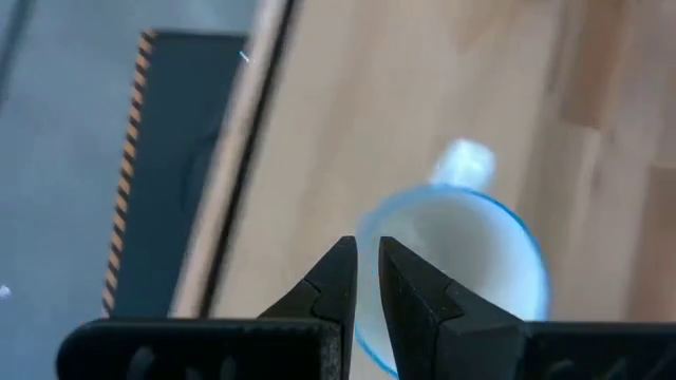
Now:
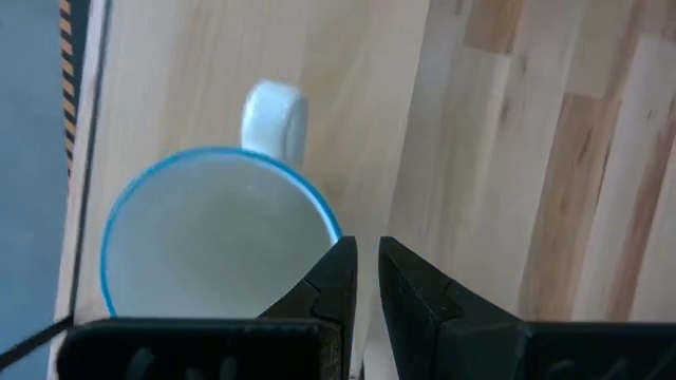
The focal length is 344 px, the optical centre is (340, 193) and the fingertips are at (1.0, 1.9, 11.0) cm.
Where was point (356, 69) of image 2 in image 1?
[480, 132]
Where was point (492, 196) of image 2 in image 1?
[586, 252]
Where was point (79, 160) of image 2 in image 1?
[217, 189]
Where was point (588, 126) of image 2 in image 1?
[675, 196]
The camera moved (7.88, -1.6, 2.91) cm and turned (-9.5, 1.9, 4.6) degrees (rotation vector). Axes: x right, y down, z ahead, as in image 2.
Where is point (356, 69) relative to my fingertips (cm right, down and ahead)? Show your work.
Same point in image 1: (480, 132)
Lens distortion: small
With the camera's turn undone = (480, 132) rotated by (9.5, -1.9, -4.6) degrees = (465, 61)
Shift in x = 465 - 356 = 109 px
Pixels from centre = 465 - 340 = 125 px
Depth = (focal length * move right - pixels from centre * move ahead) / shift = (344 * 7.88 - 125 * 2.91) / 109 = (2710.72 - 363.75) / 109 = 2346.97 / 109 = 21.5 cm
Right of the camera = (x - centre x) * depth / focal length = (356 - 340) * 21.5 / 344 = 1.0 cm
Down from the camera = (y - centre y) * depth / focal length = (69 - 193) * 21.5 / 344 = -7.8 cm
From the fingertips = (right, down, depth) - fingertips = (1.0, -7.8, 21.5) - (1.0, 1.9, 11.0) = (0.0, -9.7, 10.5) cm
If I closed now, would that point be between the fingertips? no
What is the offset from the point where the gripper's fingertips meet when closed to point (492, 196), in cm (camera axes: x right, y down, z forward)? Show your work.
Same point in image 1: (586, 252)
Lens distortion: small
With the camera's turn undone = (586, 252) rotated by (9.5, -1.9, -4.6) degrees = (568, 175)
Shift in x = 568 - 492 = 76 px
Pixels from centre = 568 - 340 = 228 px
Depth = (focal length * move right - pixels from centre * move ahead) / shift = (344 * 7.88 - 228 * 2.91) / 76 = (2710.72 - 663.48) / 76 = 2047.24 / 76 = 26.9 cm
Right of the camera ~ 12.1 cm
Down from the camera ~ 0.3 cm
From the fingertips = (right, down, depth) - fingertips = (12.1, 0.3, 26.9) - (1.0, 1.9, 11.0) = (11.1, -1.6, 15.9) cm
If I closed now, would that point be between the fingertips? no
